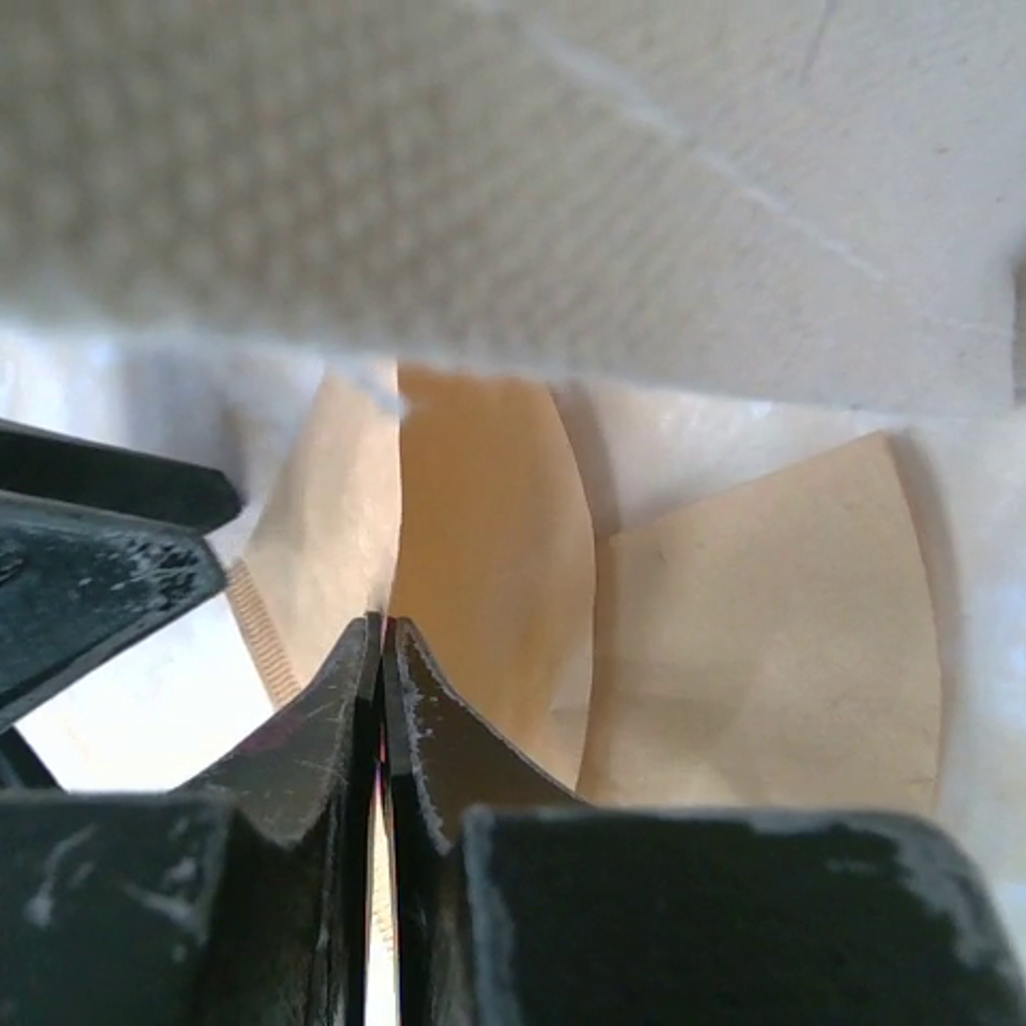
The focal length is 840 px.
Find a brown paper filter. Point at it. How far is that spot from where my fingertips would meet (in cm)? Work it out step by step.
Where the fingertips would meet: at (382, 634), depth ~ 14.9 cm
Brown paper filter: at (768, 674), depth ~ 13.5 cm
Ahead = object depth - fingertip depth = 13.5 - 14.9 = -1.4 cm
Right of the fingertips ~ 6.3 cm
Down from the fingertips ~ 0.5 cm
Straight-line distance = sqrt(ahead**2 + right**2 + down**2) = sqrt((-1.4)**2 + 6.3**2 + 0.5**2) = 6.5 cm
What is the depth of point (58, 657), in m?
0.151
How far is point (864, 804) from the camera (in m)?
0.129
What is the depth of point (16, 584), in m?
0.147
